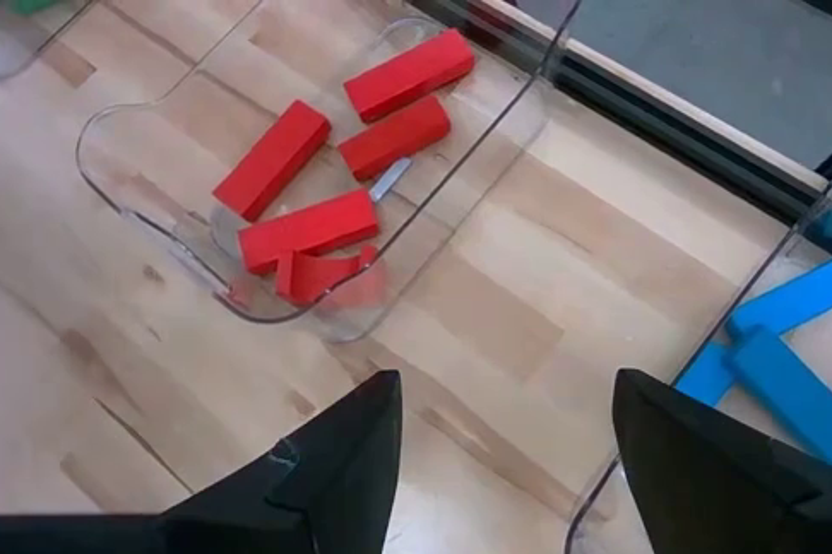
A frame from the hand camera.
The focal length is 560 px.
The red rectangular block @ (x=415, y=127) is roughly 3 cm across.
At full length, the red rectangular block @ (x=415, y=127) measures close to 7 cm.
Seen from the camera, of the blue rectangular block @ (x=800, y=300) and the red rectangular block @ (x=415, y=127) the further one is the red rectangular block.
